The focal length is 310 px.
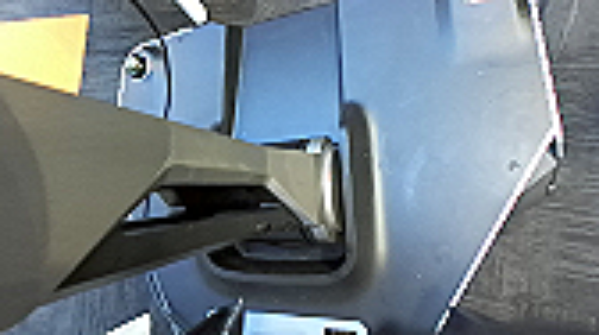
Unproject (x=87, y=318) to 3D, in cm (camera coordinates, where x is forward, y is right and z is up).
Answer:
(93.3, -61.3, -44.8)

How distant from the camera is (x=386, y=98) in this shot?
407 millimetres

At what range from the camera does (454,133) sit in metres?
0.373

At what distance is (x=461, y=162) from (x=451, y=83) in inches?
3.89

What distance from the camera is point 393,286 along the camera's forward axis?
0.369 meters

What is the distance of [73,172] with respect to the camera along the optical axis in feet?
0.369

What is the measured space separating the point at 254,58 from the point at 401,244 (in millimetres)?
378

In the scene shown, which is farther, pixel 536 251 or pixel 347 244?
pixel 536 251

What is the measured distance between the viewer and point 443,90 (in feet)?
1.263

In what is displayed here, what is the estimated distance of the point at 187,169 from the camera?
173mm

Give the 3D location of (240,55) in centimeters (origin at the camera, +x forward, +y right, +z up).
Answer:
(54.4, -8.8, 20.1)

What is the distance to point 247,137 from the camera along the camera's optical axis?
0.499 meters

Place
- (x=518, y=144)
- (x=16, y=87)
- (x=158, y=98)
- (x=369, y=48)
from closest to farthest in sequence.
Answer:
(x=16, y=87)
(x=518, y=144)
(x=369, y=48)
(x=158, y=98)

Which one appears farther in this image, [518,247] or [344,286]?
[518,247]

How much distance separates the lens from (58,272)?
104 mm

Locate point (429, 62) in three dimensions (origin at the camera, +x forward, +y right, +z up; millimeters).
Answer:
(396, 177, 138)

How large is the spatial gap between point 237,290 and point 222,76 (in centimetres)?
33.0

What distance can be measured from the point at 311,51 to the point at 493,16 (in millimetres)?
246

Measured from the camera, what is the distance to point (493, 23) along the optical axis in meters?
0.376

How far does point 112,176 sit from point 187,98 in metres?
0.429

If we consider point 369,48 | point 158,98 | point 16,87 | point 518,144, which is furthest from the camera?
point 158,98

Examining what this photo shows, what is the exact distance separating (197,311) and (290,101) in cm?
34.3

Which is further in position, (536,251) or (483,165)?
(536,251)
